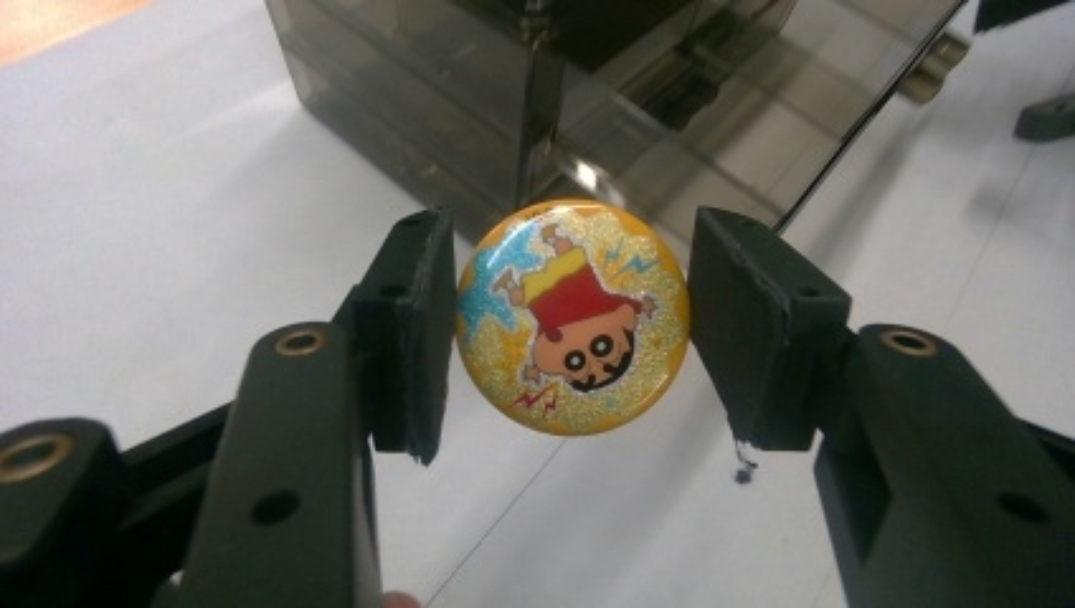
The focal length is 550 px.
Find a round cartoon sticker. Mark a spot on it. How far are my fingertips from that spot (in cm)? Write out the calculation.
Where the fingertips would meet: at (562, 280), depth ≈ 10.8 cm
Round cartoon sticker: at (571, 320), depth ≈ 9.1 cm
Forward = object depth - fingertip depth = 9.1 - 10.8 = -1.7 cm
Right of the fingertips ≈ 0.1 cm
Down from the fingertips ≈ 0.7 cm
Total distance = sqrt(forward^2 + right^2 + down^2) = sqrt((-1.7)^2 + 0.1^2 + 0.7^2) = 1.8 cm
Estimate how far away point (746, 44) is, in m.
0.280
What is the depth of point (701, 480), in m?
0.188
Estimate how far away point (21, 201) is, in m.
0.214
